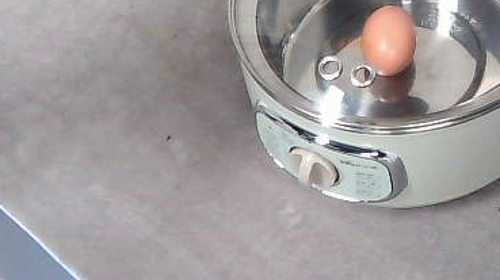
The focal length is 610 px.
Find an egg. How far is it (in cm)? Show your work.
Position in the image: (389, 29)
Endpoints: (388, 6), (388, 75)
Span in the image = 75 - 6 = 69 px
Actual span ~ 5.0 cm
Distance = focal length * actual span / span in the image = 610 * 5.0 / 69 = 44.2 cm
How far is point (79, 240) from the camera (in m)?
0.564
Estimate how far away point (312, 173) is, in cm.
43.9
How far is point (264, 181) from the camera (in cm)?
54.5
